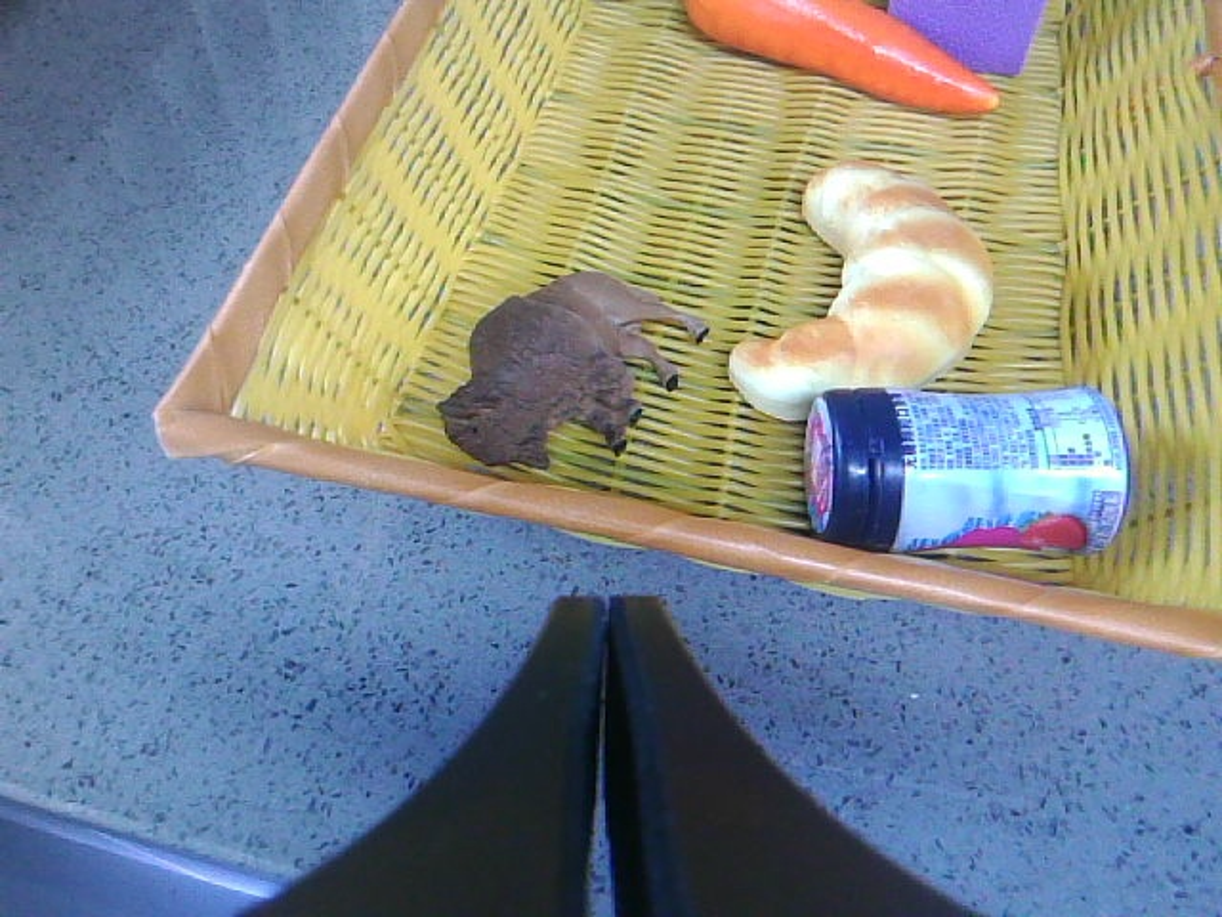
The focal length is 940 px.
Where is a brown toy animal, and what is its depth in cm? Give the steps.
Location: (554, 369)
Edges: (475, 329), (637, 416)
Span in the image = √((637 - 475)² + (416 - 329)²) = 184 px
Real span ≈ 5.8 cm
Distance = focal length · real span / span in the image = 940 · 5.8 / 184 = 29.6 cm
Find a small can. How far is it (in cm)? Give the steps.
Location: (965, 472)
Edges: (968, 394), (968, 549)
Span in the image = 549 - 394 = 155 px
Real span ≈ 4.4 cm
Distance = focal length · real span / span in the image = 940 · 4.4 / 155 = 26.7 cm
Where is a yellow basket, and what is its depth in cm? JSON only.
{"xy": [344, 455], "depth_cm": 22.2}
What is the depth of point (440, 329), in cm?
32.6
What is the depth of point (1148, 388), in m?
0.290
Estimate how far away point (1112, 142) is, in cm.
35.7
